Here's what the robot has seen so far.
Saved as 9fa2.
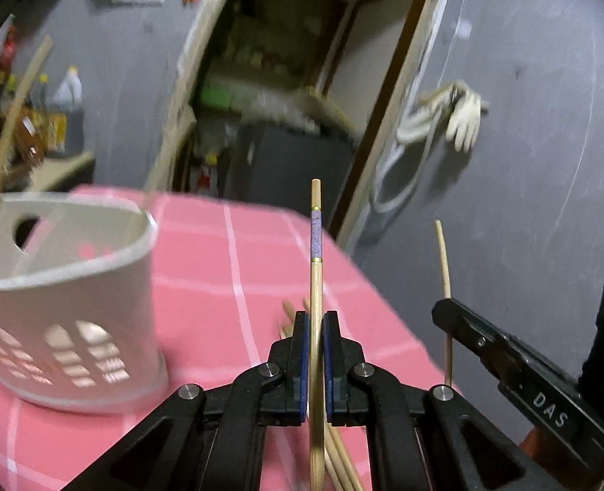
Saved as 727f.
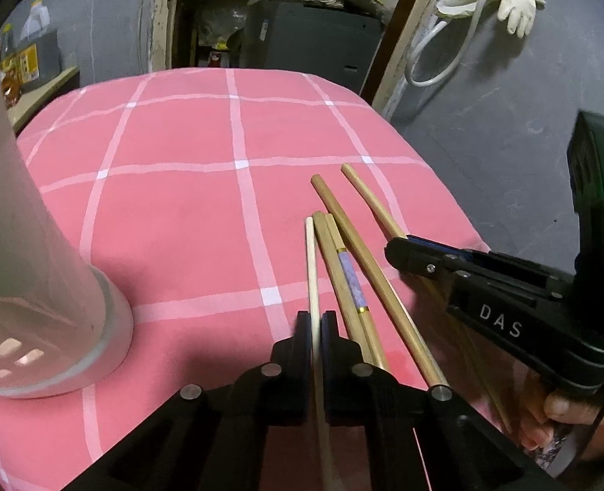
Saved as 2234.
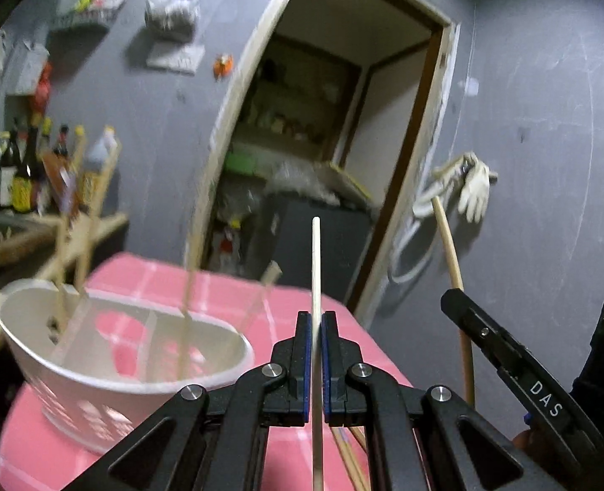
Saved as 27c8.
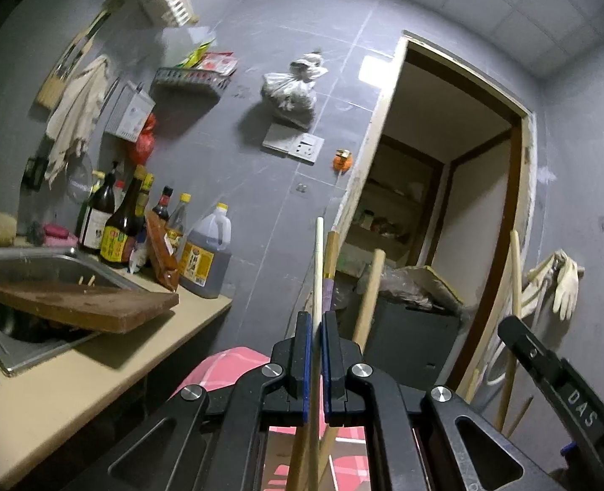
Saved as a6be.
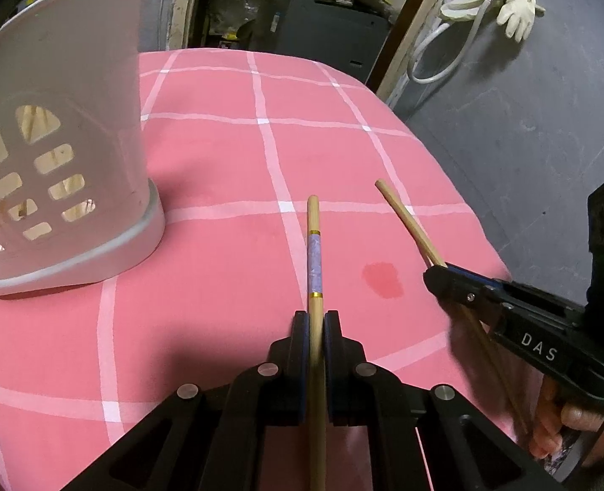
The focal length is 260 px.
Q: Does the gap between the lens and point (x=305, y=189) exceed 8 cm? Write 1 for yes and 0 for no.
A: 1
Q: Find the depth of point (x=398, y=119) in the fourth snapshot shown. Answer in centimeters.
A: Approximately 180.9 cm.
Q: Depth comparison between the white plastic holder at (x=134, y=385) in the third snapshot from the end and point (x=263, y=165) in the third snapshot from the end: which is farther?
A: Point (x=263, y=165) in the third snapshot from the end.
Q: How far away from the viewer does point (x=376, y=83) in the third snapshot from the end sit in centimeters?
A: Approximately 164.1 cm.
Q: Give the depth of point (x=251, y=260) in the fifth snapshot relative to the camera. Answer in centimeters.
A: Approximately 13.6 cm.
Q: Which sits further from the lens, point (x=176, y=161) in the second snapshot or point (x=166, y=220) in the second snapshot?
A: Point (x=176, y=161) in the second snapshot.
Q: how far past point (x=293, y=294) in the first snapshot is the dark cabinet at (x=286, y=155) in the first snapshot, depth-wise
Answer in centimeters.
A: Approximately 83.4 cm.
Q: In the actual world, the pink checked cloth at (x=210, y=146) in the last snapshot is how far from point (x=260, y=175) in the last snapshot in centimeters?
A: Approximately 4.7 cm.
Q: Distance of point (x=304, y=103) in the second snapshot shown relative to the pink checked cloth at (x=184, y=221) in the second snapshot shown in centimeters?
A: Approximately 18.9 cm.
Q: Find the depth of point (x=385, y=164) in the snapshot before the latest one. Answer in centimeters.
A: Approximately 207.1 cm.
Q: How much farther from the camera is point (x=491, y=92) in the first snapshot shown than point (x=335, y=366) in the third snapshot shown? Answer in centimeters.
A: 46.9 cm.
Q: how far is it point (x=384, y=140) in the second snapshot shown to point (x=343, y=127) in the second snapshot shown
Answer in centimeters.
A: Approximately 4.5 cm.
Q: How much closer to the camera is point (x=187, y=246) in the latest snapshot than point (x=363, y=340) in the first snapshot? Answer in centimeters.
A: 13.0 cm.
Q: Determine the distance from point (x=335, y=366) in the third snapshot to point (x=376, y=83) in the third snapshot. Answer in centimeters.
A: Approximately 209.8 cm.
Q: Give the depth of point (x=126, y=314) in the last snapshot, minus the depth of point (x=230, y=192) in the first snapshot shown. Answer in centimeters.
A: -135.5 cm.
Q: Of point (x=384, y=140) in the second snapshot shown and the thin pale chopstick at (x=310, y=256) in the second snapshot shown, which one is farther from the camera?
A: Point (x=384, y=140) in the second snapshot shown.
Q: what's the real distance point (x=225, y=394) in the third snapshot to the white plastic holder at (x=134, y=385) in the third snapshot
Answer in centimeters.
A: Approximately 7.1 cm.
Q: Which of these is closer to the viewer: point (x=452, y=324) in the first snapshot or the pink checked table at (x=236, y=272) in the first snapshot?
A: Point (x=452, y=324) in the first snapshot.
